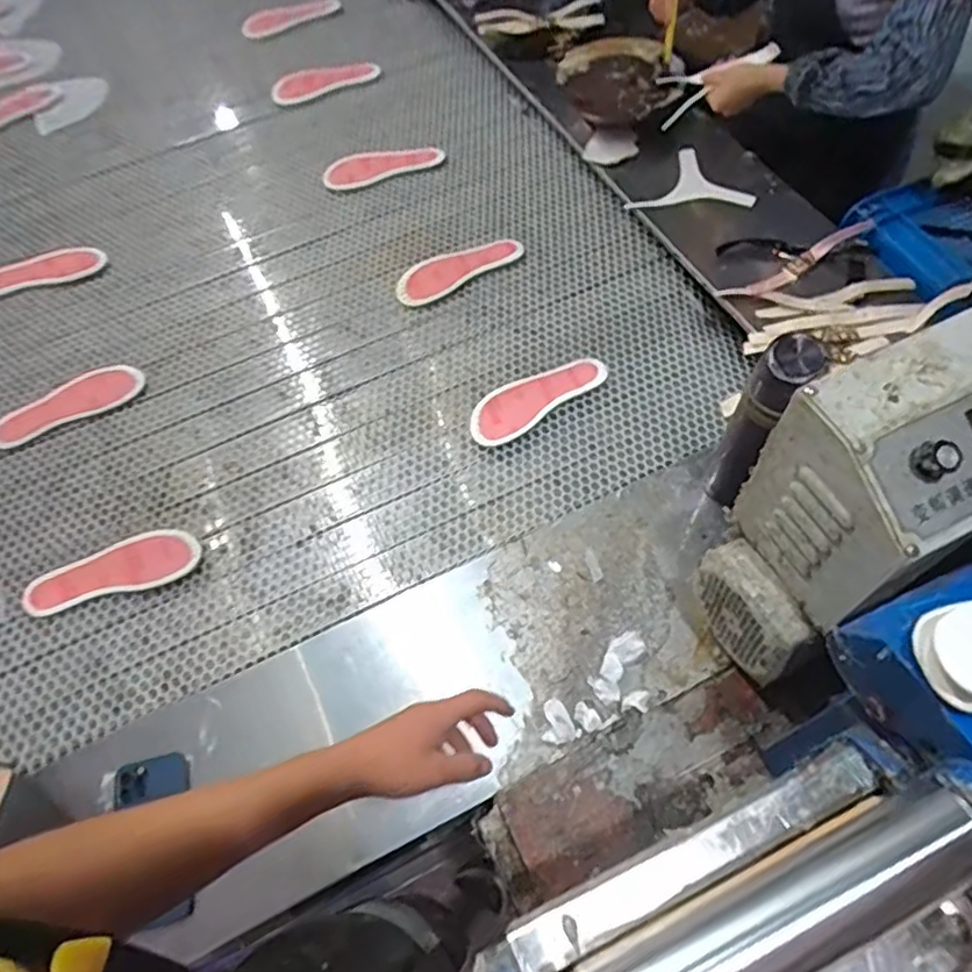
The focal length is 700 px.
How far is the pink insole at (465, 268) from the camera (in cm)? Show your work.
Edge pixels: (396, 299), (519, 242)
Real span ≈ 21.5 cm
Span in the image = √((519 − 396)² + (299 − 242)²) = 136 px
Distance = focal length × real span / span in the image = 700 × 21.5 / 136 = 110.7 cm
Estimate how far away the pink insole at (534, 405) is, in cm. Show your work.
Edge pixels: (471, 436), (599, 360)
Real span ≈ 21.1 cm
Span in the image = √((599 − 471)² + (436 − 360)²) = 149 px
Distance = focal length × real span / span in the image = 700 × 21.1 / 149 = 99.1 cm
